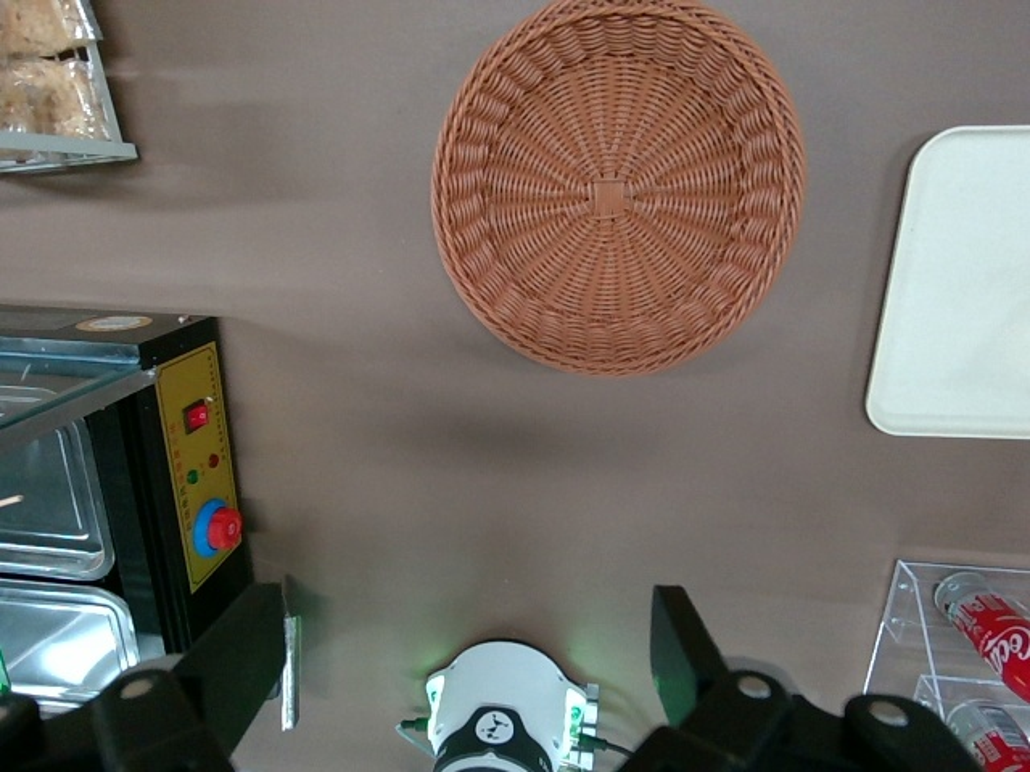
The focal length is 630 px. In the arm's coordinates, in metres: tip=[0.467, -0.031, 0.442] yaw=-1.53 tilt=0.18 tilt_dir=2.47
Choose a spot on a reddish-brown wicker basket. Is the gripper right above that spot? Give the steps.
Reddish-brown wicker basket: pixel (620, 164)
Going straight down, the gripper lands at: (559, 312)
Gap right in the picture ≈ 0.049 m
Gap up in the picture ≈ 0.125 m
Picture right, in the arm's axes = (cos(yaw), sin(yaw)) = (cos(-1.53), sin(-1.53)) = (0.041, -0.999)
Picture up, in the arm's axes = (-sin(yaw), cos(yaw)) = (0.999, 0.041)
Move = gap right * picture right + gap up * picture up = 0.049 * (0.041, -0.999) + 0.125 * (0.999, 0.041) = (0.127, -0.044) m
Goal = tip + move = (0.467, -0.031) + (0.127, -0.044) = (0.594, -0.075) m
Length of the move = sqrt(0.127^2 + (-0.044)^2) = 0.134 m
Lined up (within 0.02 m)? 0.134 >= 0.02, so no
